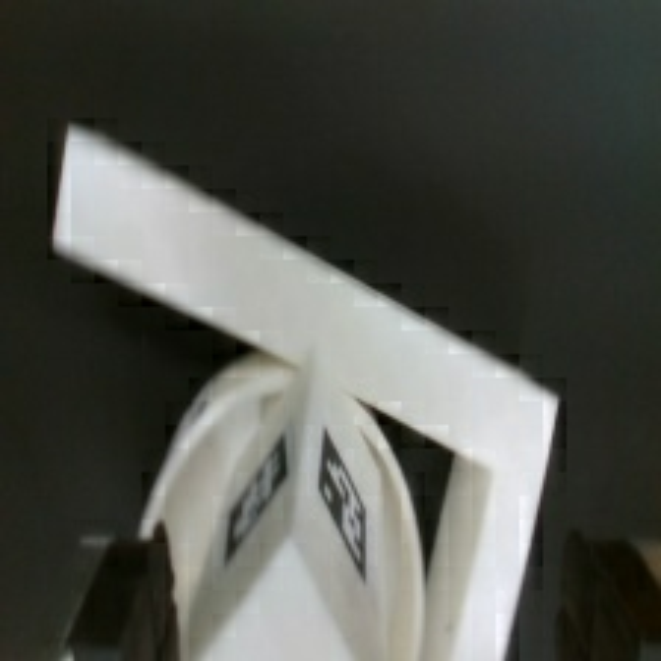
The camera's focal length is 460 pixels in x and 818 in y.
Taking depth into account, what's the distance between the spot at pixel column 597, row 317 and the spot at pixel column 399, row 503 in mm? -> ~105 mm
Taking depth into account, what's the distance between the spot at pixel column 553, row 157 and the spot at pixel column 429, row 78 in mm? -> ~56 mm
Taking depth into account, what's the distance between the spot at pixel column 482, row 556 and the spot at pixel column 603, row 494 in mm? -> ~78 mm
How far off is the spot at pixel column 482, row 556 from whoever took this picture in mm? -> ~170 mm
